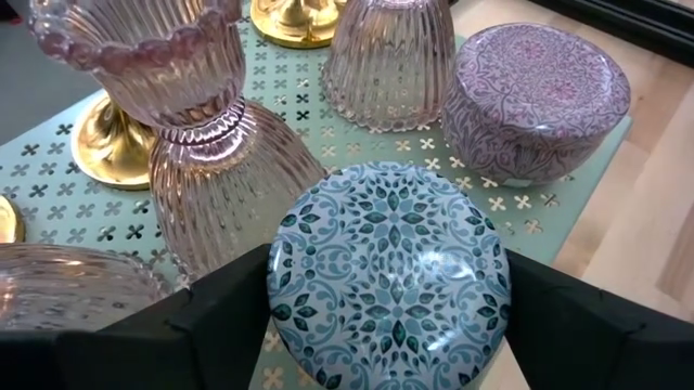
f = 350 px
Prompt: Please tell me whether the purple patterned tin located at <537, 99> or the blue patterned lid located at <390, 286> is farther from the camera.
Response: purple patterned tin

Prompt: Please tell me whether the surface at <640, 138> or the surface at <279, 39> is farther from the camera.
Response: surface at <640, 138>

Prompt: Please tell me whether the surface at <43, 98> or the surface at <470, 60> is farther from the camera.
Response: surface at <43, 98>

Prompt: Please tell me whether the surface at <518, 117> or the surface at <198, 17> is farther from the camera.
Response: surface at <518, 117>

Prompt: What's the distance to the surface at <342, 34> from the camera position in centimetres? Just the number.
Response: 15

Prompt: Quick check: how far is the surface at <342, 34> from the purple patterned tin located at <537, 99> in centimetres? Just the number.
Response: 9

